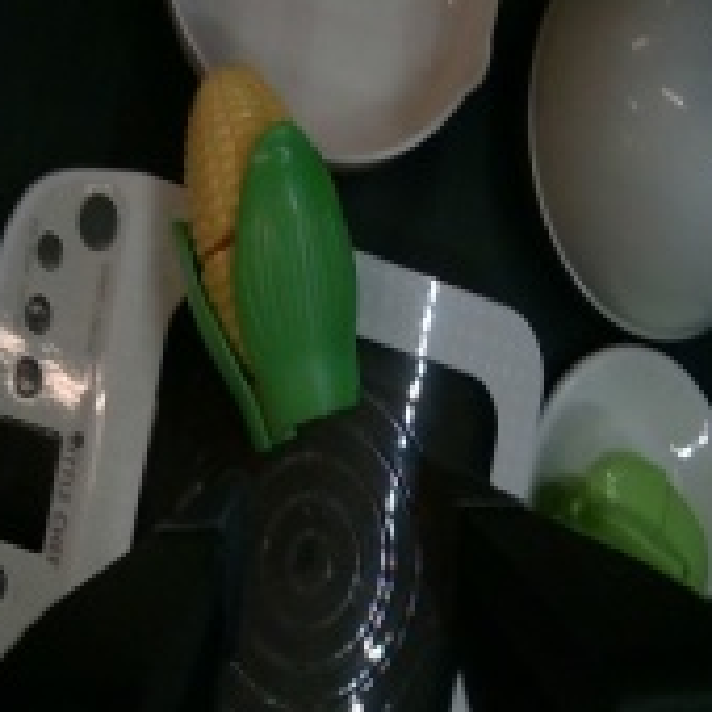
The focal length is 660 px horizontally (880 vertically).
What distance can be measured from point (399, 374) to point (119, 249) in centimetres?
9.4

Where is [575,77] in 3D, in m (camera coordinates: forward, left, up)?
(0.243, -0.077, 0.073)

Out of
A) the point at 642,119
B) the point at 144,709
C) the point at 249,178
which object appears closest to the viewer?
the point at 144,709

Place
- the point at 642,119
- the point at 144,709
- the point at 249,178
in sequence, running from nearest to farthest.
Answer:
1. the point at 144,709
2. the point at 249,178
3. the point at 642,119

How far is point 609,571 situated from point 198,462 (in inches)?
5.41

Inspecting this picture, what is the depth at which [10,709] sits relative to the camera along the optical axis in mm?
67

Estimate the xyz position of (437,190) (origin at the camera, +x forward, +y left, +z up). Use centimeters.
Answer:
(25.9, -3.1, 4.7)

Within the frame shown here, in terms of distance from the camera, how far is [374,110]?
24.2cm

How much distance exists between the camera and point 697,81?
0.220m

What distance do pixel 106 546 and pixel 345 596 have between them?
76 mm

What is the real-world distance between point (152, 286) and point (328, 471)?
70 mm

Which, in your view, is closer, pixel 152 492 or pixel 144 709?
pixel 144 709

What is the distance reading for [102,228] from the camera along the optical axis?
0.653ft

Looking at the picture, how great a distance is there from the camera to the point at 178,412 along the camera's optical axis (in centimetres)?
20.0

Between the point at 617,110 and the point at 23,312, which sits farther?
the point at 617,110

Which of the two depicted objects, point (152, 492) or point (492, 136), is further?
point (492, 136)

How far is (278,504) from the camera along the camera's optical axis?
20.7 cm

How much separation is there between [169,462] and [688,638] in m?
0.155

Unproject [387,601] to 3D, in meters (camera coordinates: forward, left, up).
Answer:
(0.216, -0.010, -0.061)

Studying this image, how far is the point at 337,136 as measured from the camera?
234 mm

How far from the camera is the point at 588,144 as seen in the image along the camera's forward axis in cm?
23.9

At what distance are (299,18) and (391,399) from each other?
10.9 centimetres

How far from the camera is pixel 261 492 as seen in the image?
20.6cm
